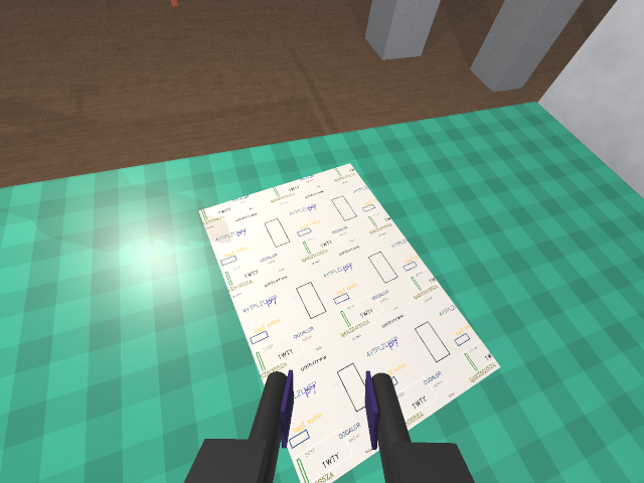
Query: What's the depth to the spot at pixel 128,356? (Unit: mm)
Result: 263mm or so.
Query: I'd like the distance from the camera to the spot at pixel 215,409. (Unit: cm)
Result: Estimated at 24.8cm.
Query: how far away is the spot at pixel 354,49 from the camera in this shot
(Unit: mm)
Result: About 2158mm from the camera.
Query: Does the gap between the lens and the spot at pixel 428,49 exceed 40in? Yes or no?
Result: yes
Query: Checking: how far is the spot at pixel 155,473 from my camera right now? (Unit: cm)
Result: It's roughly 22.3cm from the lens.
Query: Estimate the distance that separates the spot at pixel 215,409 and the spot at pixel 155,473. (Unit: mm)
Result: My estimate is 56mm.
